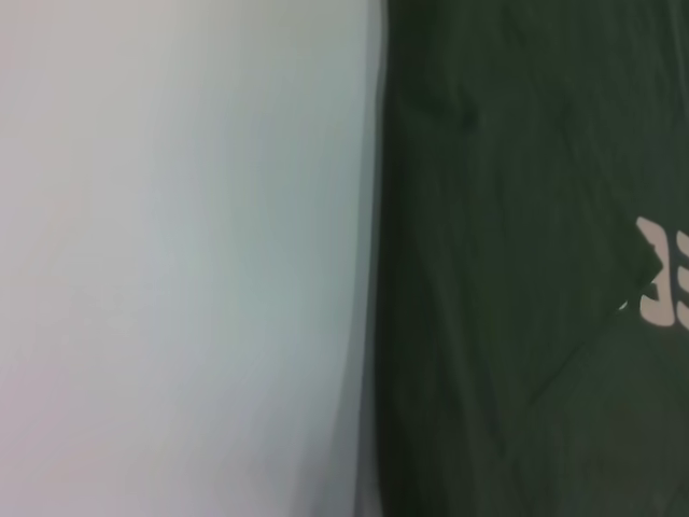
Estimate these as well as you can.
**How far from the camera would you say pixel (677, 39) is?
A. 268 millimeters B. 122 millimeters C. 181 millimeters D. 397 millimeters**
D

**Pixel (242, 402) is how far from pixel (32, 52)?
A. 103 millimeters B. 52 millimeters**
A

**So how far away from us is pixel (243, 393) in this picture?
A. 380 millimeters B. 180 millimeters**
B

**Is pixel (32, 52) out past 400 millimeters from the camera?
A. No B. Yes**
A

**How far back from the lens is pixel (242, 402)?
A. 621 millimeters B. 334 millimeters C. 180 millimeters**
C

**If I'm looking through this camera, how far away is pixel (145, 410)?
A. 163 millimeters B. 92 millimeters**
A

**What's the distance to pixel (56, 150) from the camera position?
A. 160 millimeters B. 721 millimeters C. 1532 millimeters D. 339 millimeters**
A

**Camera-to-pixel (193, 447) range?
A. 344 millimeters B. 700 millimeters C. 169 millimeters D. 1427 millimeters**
C

